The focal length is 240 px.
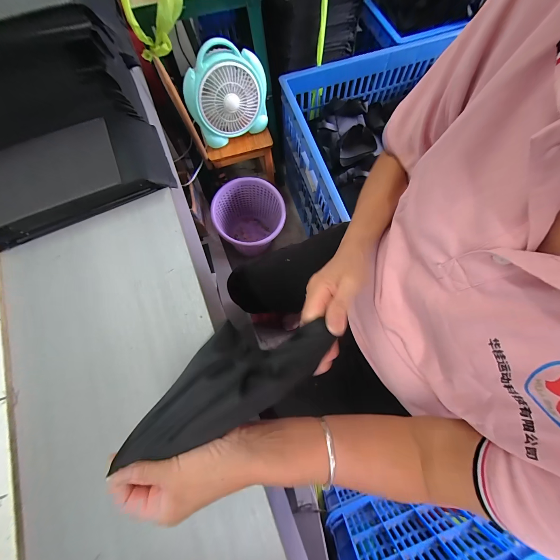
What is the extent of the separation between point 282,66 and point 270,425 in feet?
3.58

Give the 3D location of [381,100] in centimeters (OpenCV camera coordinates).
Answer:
(42.5, -74.7, 101.9)

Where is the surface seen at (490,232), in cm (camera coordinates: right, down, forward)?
(16.3, -3.7, 18.9)

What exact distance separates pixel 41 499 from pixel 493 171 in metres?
0.58

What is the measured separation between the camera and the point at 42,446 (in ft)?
1.06

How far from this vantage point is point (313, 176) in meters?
0.83

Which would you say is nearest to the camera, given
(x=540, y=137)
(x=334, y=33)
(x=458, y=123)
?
(x=540, y=137)

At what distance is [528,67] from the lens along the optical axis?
0.507ft

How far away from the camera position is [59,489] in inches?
11.96

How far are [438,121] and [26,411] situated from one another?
0.61 metres

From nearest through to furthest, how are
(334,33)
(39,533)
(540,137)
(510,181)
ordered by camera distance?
1. (540,137)
2. (510,181)
3. (39,533)
4. (334,33)

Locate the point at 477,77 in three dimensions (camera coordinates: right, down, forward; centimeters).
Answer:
(15.8, -16.2, 19.5)

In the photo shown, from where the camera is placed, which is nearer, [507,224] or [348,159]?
[507,224]

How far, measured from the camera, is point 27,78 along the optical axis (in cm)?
34.2

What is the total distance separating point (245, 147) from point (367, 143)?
429mm

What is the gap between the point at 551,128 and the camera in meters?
0.13

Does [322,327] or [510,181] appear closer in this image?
[510,181]

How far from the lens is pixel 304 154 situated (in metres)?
0.84

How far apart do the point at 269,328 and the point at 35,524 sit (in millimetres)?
751

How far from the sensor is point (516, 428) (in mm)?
177

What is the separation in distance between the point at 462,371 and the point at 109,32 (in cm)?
60.5

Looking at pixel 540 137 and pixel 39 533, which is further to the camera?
pixel 39 533

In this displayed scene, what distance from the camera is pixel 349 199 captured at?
31.91 inches
